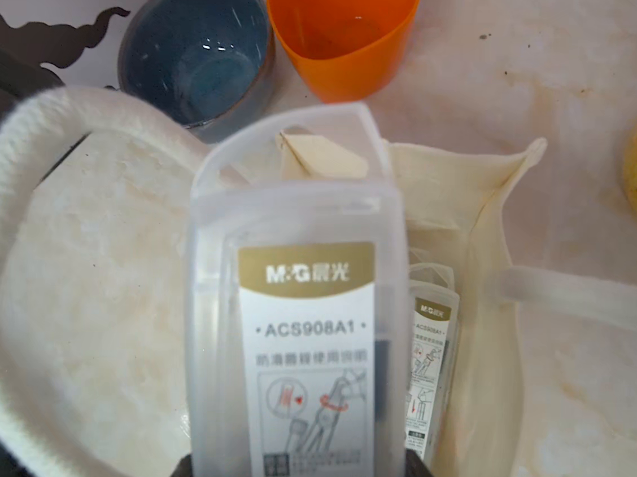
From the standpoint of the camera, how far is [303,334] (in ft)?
0.230

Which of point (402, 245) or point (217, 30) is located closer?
point (402, 245)

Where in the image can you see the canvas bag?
(489, 264)

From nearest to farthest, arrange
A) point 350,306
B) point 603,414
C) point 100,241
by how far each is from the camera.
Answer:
point 350,306, point 603,414, point 100,241

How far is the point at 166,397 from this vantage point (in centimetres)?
31.9

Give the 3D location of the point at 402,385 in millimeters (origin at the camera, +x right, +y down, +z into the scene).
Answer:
(17, 27, 75)

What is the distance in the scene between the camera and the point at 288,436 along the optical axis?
0.071 metres

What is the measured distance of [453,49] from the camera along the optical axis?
363 mm

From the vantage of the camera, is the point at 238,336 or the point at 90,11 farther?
the point at 90,11

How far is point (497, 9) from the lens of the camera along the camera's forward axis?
36.6 centimetres

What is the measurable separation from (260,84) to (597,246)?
28.7 cm

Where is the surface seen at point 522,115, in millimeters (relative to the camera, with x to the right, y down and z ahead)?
(171, -96, 335)

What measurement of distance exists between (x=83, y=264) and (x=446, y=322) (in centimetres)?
34.3

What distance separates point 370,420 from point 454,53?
14.31 inches

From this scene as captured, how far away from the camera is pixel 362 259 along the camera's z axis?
7.0cm

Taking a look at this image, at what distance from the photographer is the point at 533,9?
0.360 m

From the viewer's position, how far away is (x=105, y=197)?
0.385 metres

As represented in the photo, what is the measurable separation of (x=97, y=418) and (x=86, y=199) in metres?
0.204
